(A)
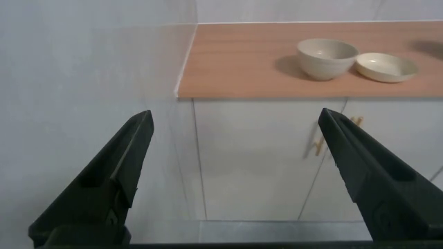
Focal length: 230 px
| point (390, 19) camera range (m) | 0.93 |
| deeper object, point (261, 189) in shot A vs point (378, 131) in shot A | point (261, 189) in shot A |
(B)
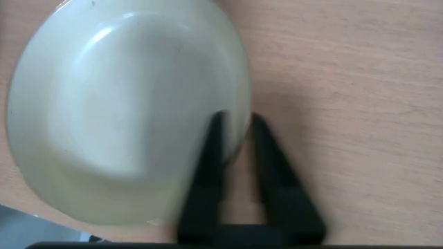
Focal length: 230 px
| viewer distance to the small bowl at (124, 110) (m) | 0.16 |
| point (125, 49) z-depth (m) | 0.16 |
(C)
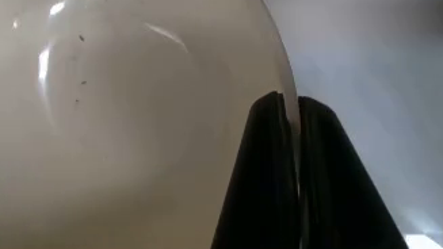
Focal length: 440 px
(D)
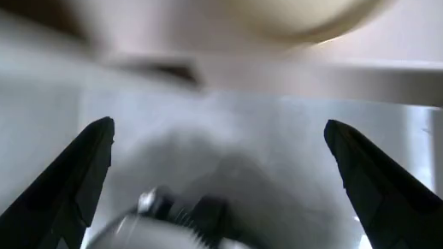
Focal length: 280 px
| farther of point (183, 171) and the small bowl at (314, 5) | point (183, 171) |
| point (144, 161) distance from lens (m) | 0.76 |
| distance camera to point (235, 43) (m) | 0.25 |
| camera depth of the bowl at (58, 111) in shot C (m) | 0.20 |
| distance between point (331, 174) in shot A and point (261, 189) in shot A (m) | 0.24 |
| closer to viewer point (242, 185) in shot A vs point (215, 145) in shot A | point (215, 145) in shot A |
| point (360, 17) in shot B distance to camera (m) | 0.16 |
